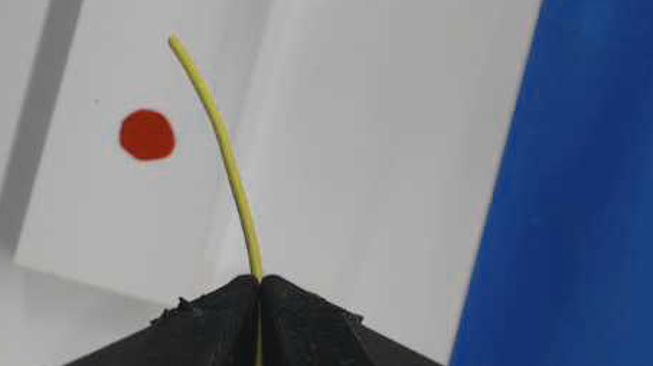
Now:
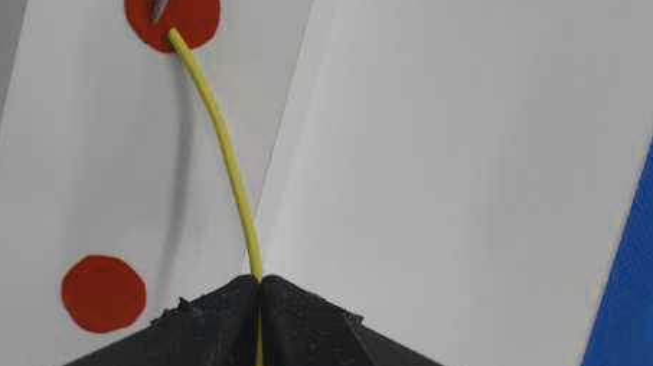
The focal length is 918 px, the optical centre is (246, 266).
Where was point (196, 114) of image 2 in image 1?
out of view
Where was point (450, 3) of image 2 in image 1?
out of view
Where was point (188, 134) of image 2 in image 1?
out of view
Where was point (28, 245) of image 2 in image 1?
out of view
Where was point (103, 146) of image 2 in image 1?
out of view
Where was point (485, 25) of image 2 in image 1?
out of view
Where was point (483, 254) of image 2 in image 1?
out of view
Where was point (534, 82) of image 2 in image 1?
out of view
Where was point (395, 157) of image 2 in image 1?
out of view
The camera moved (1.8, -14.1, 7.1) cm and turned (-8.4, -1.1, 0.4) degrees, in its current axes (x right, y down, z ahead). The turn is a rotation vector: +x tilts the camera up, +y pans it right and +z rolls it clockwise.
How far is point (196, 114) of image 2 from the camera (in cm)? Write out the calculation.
Match in image 1: out of view, so can't triangulate
Estimated depth ≈ 17.4 cm
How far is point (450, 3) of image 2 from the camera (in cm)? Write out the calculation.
Match in image 1: out of view, so can't triangulate
Estimated depth ≈ 19.9 cm
